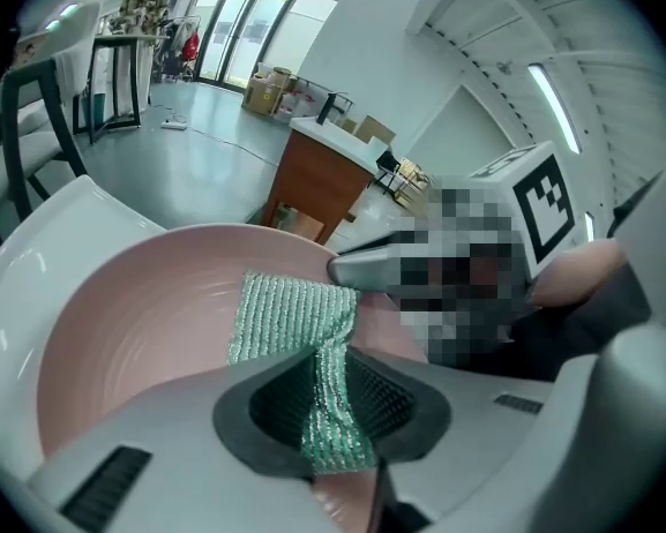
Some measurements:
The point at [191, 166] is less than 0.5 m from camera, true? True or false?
false
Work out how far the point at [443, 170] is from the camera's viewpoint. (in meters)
roughly 2.842 m
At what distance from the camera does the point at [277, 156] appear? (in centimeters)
roughly 132.1 cm
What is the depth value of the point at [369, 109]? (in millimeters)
roughly 2258 mm
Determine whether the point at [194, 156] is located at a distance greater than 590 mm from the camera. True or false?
true
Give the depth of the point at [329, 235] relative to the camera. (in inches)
roughly 37.6 in
